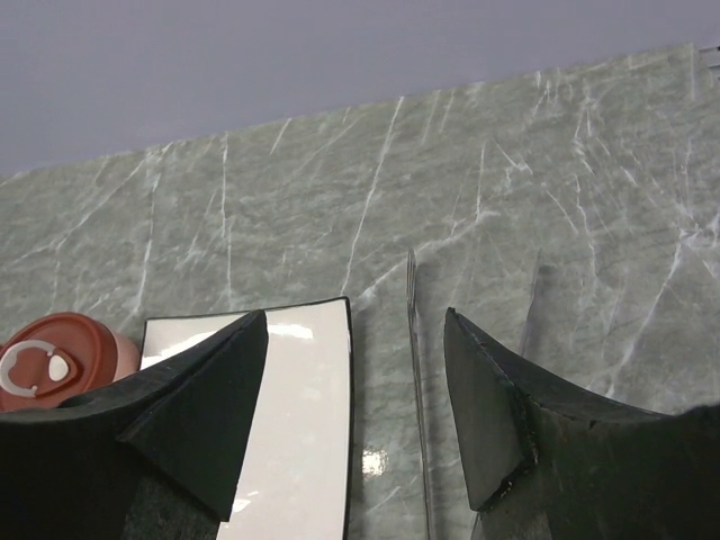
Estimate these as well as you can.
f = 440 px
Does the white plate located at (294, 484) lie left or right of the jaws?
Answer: left
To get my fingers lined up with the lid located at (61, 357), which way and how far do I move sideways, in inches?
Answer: left 10.6 in
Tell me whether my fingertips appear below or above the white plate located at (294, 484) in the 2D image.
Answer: above
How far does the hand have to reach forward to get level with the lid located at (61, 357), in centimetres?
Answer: around 10.5 cm
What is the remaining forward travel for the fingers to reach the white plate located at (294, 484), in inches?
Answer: around 0.3 in
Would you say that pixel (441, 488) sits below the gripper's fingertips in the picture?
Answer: yes
